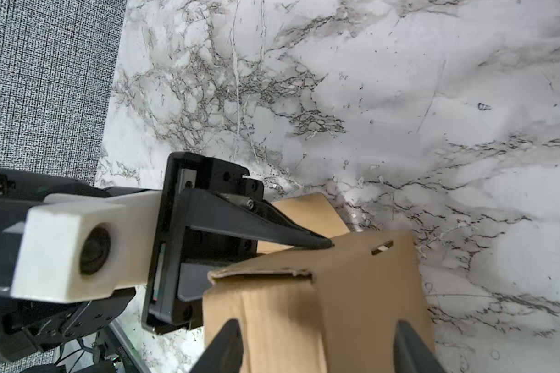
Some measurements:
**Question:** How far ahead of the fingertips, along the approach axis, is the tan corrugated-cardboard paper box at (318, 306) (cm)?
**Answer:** 1.7 centimetres

